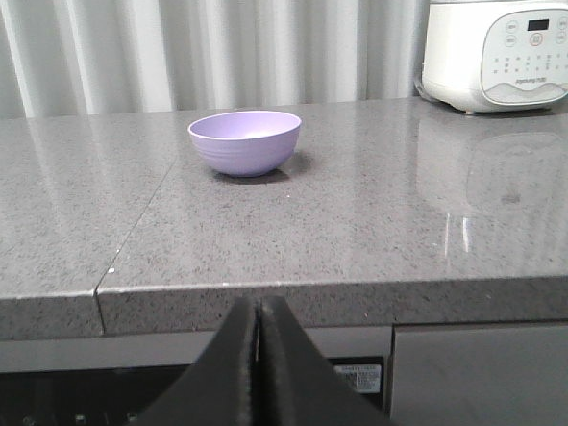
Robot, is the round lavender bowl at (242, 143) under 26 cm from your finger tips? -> no
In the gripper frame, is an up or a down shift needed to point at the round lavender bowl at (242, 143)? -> down
